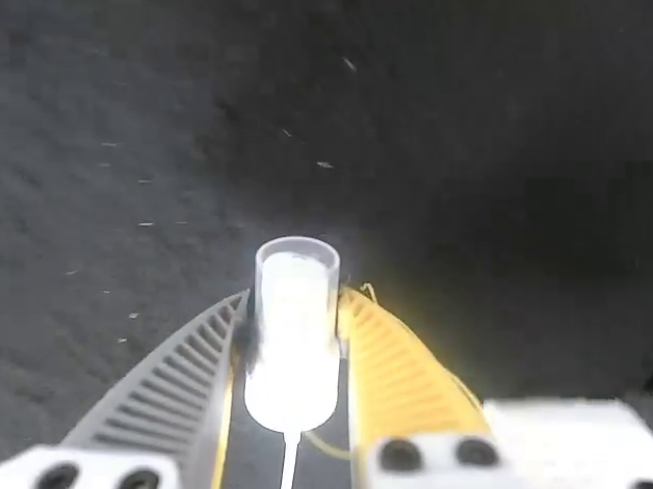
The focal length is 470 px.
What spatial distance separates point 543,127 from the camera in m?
0.139

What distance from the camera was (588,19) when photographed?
12.8 centimetres

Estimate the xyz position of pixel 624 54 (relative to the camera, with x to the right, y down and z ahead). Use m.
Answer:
(0.082, -0.052, 0.131)

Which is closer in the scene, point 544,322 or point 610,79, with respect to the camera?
point 610,79

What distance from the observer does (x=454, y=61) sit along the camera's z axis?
13.3cm

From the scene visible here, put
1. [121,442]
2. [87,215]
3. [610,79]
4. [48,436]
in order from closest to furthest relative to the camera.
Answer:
[121,442]
[610,79]
[87,215]
[48,436]

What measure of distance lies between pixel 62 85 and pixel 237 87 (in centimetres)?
5.4

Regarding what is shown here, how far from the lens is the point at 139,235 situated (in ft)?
0.521

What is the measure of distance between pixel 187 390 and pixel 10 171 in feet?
0.361

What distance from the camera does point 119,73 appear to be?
0.140m

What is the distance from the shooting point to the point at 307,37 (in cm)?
13.3

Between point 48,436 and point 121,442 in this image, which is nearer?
point 121,442

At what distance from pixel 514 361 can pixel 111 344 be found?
0.146 metres

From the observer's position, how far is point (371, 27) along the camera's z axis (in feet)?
0.430

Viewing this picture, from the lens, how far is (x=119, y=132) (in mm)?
146

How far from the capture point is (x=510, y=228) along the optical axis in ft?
0.495

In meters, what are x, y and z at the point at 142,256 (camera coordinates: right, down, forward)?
(-0.063, 0.004, 0.162)

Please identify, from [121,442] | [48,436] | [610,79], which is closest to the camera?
[121,442]

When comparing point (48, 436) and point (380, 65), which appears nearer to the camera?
point (380, 65)

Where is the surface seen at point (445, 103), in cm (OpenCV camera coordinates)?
(3.5, -4.1, 13.8)

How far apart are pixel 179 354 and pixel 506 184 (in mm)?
106

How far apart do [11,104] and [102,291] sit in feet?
0.220

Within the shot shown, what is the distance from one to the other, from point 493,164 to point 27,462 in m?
0.133
